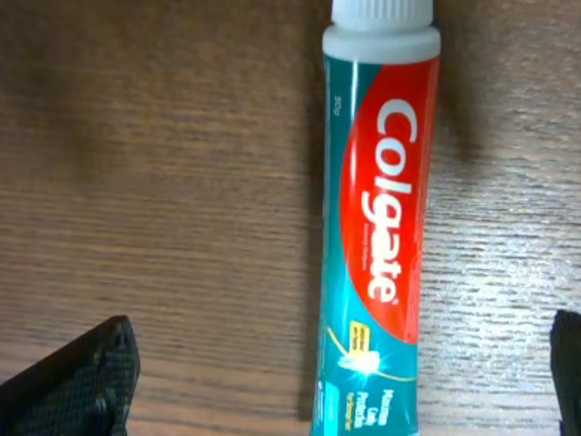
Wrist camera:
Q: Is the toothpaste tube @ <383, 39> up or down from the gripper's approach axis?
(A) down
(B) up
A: (B)
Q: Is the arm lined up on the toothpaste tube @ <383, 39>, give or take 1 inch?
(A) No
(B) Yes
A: (A)
